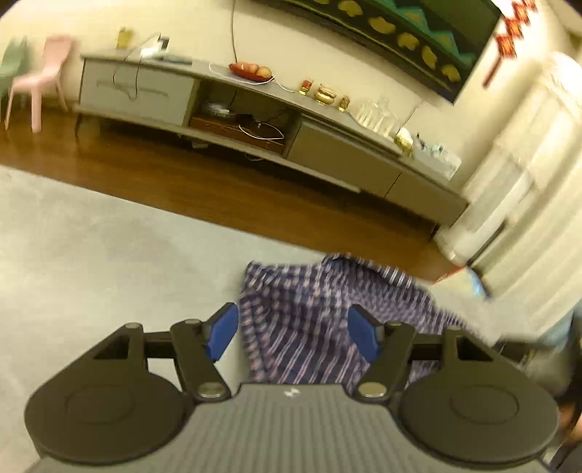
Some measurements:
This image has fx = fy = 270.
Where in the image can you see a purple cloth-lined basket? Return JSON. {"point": null}
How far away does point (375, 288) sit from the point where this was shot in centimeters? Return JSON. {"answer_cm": 32.4}
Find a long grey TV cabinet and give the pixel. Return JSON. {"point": [255, 116]}
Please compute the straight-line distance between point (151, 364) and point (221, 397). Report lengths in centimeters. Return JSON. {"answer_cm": 15.0}
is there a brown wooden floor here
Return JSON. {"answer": true}
